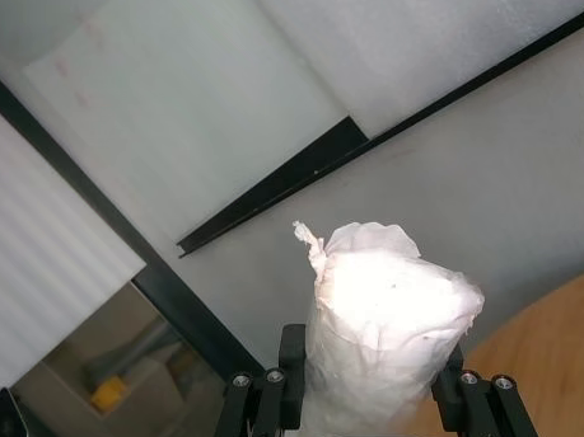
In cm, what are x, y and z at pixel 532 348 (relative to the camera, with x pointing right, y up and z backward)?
(25.1, -13.6, -50.4)

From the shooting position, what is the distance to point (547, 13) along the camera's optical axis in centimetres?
41.9

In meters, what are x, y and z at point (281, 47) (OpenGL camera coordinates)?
(-0.014, 0.254, -0.745)

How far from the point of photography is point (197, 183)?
138.1 centimetres

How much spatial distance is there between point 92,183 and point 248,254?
1.052 metres

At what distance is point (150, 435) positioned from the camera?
3.515m

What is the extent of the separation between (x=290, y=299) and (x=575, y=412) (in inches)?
44.00

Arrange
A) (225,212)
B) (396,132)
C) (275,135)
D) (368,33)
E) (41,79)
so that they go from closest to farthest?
(368,33) → (396,132) → (275,135) → (225,212) → (41,79)

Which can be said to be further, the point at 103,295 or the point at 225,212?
the point at 103,295

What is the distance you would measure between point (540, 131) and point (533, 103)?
0.035 metres

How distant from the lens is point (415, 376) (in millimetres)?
141

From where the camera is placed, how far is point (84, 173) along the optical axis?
7.208ft

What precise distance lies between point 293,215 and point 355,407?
95.0cm

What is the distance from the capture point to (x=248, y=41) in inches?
31.14

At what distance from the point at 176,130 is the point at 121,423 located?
291.5cm

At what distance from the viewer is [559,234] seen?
1.985 feet

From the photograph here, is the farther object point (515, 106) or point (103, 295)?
point (103, 295)

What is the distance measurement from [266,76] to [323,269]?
0.725 m

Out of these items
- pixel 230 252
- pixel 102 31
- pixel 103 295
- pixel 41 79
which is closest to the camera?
pixel 102 31

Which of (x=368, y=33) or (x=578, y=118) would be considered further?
(x=368, y=33)

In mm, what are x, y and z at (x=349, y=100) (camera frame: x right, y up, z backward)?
(80, 162, -687)

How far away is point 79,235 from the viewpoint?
6.979 ft

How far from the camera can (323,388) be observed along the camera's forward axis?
15.2 centimetres
